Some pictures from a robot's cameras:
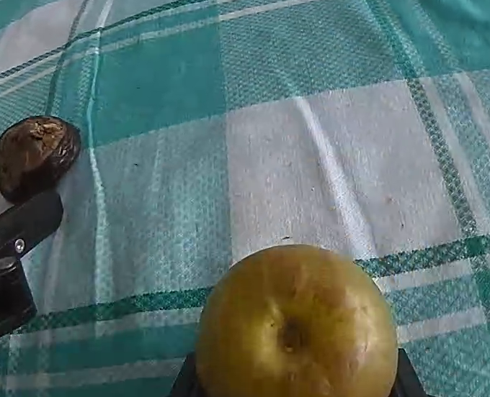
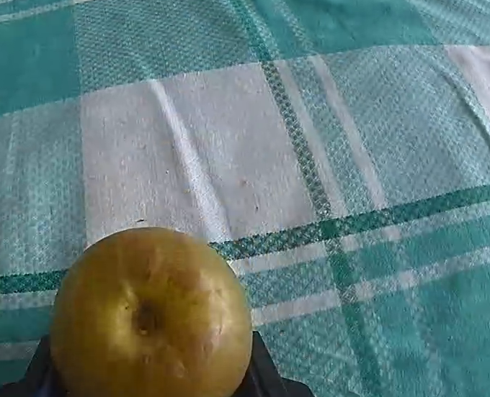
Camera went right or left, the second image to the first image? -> left
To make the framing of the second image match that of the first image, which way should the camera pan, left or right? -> left
